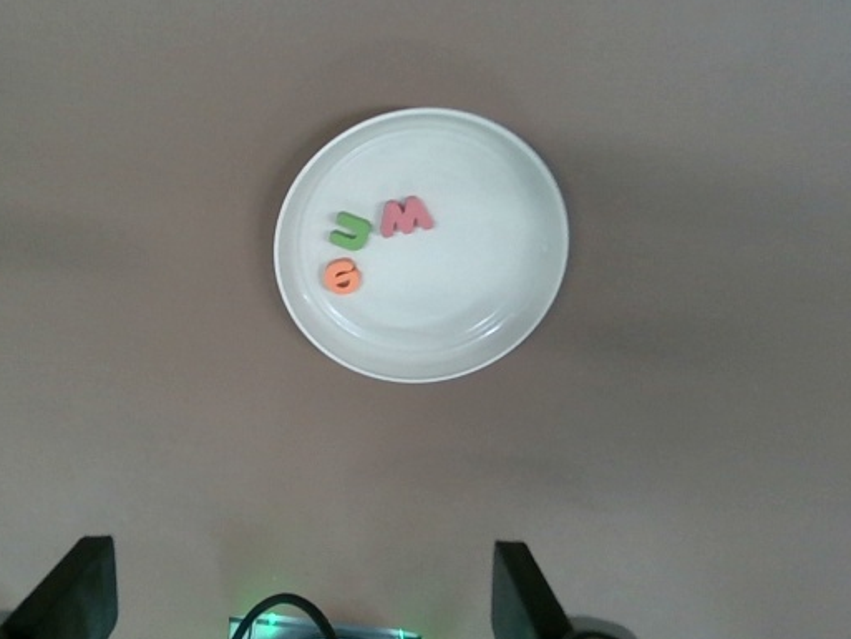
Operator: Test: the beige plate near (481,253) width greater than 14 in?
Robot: nope
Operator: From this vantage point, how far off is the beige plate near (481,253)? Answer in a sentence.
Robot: Measured from the camera, the beige plate near (481,253) is 0.454 m away.
